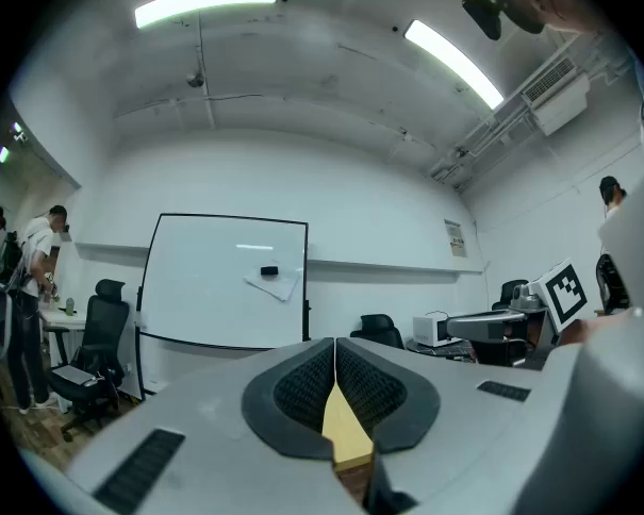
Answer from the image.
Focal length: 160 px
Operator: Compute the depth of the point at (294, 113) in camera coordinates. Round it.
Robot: about 1.4 m
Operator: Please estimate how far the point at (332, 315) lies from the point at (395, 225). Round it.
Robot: about 1.1 m
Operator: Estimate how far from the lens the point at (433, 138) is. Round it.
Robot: about 1.6 m
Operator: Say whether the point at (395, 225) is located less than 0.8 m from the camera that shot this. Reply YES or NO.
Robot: NO
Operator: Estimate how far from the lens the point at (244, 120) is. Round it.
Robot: about 1.5 m
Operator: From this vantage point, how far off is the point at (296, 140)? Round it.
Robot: about 1.6 m
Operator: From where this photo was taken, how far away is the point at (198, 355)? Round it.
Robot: about 1.0 m
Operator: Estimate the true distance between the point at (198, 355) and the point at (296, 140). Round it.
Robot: about 2.3 m
